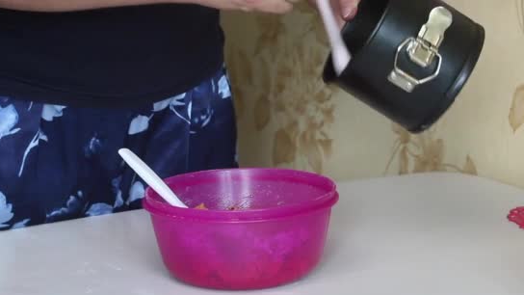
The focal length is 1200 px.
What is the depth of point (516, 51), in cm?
146.2
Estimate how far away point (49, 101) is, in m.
1.377
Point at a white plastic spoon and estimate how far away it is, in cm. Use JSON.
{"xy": [150, 177], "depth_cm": 118.6}
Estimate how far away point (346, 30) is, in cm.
129.6
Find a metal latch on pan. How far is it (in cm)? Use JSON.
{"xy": [423, 49], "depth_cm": 123.5}
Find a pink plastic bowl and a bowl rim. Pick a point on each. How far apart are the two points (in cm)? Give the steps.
Pink plastic bowl: pixel (246, 230), depth ≈ 111.0 cm
Bowl rim: pixel (246, 213), depth ≈ 110.5 cm
Difference across the image ≈ 1.6 cm
Depth difference = 111.0 - 110.5 = 0.5 cm
Total distance = √(difference across the image² + depth difference²) = √(1.6² + 0.5²) = 1.7 cm
